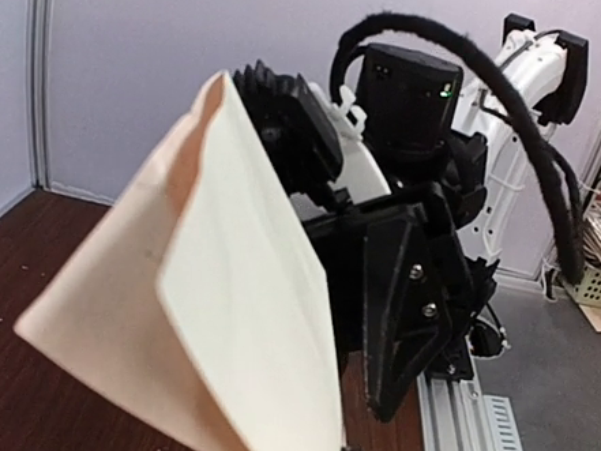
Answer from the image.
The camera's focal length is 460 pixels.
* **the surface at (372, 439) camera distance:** 46.2 cm
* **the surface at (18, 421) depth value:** 38.8 cm
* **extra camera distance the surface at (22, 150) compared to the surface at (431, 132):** 51.9 cm
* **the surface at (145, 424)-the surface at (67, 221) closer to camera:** the surface at (145, 424)
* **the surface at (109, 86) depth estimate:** 74.5 cm
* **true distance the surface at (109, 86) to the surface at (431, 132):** 67.6 cm
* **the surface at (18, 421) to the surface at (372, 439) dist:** 38.3 cm
